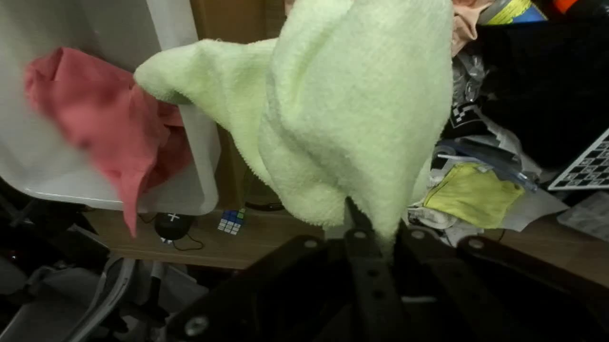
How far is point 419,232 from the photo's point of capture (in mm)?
130

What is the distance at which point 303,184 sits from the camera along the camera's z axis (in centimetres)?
15.9

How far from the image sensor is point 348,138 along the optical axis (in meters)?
0.126

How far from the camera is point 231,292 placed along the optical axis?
9.6 centimetres

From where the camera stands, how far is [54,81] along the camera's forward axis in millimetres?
383

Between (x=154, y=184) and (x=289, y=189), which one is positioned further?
(x=154, y=184)

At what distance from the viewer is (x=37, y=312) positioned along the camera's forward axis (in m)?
2.148

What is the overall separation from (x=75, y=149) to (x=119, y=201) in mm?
122

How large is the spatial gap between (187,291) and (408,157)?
6.896 ft

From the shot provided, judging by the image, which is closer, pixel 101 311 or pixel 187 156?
pixel 187 156

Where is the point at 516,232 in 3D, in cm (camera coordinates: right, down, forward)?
(52.8, 15.0, 87.7)

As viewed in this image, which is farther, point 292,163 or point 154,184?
point 154,184

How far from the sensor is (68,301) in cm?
225.9

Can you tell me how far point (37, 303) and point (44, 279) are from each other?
16.1 cm

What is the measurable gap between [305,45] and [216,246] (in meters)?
1.065

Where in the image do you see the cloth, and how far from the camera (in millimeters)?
(351, 105), 122 millimeters

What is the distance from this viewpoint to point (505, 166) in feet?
2.187

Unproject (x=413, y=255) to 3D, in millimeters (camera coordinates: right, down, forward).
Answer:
(36, 28, 116)
